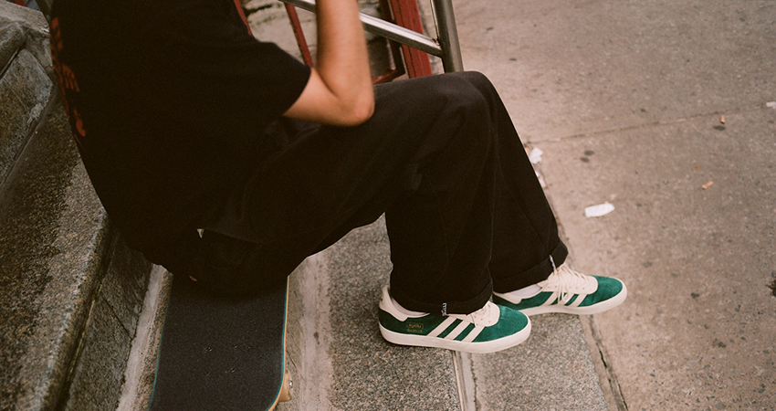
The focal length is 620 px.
The depth of the green suede sneaker at pixel 453,327 is 1.23 m.
The scene depth at the rolled pant cuff at pixel 444,305 is 1.19 m.
Looking at the white rubber sole at pixel 456,344 and the black pants at pixel 402,179, the one further back is the white rubber sole.
Of the two, the point at 40,265 and the point at 350,253, the one nearest the camera is the point at 40,265.
